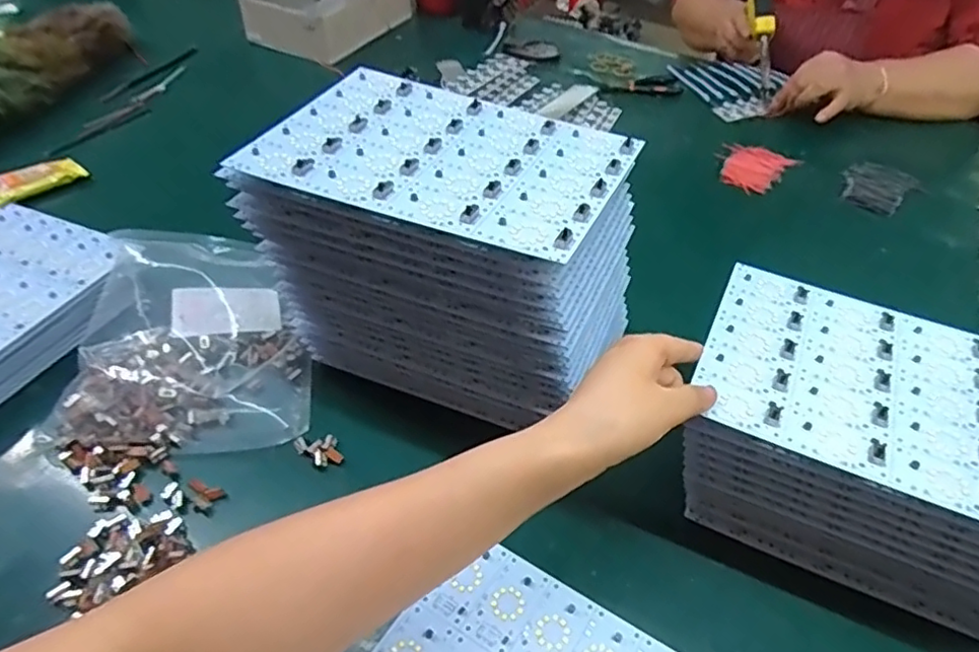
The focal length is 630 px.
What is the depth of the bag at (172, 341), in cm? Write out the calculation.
Edges: (37, 429), (308, 429)
Physical size ≈ 22.7 cm
Size in pixels = 308 − 37 = 271 px
Distance from the camera = focal length × physical size ÷ size in pixels = 630 × 22.7 ÷ 271 = 52.8 cm
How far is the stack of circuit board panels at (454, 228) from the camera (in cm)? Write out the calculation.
Edges: (215, 173), (628, 280)
Physical size ≈ 33.3 cm
Size in pixels = √((628 − 215)² + (280 − 173)²) = 427 px
Distance from the camera = focal length × physical size ÷ size in pixels = 630 × 33.3 ÷ 427 = 49.1 cm
